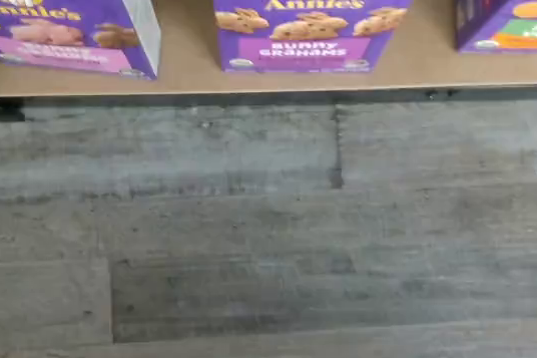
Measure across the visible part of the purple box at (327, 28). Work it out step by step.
Actual size ≈ 13.3 cm
Opposite edges: (219, 28), (395, 28)
Size in pixels = 395 - 219 = 176 px
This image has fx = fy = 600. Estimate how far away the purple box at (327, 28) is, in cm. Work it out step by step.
Depth = focal length · actual size / size in pixels = 600 · 13.3 / 176 = 45.3 cm
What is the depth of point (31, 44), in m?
0.47
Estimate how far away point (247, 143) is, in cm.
62.4
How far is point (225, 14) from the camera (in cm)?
43.3
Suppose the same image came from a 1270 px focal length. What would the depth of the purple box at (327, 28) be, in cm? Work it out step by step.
Depth = focal length · actual size / size in pixels = 1270 · 13.3 / 176 = 96.0 cm
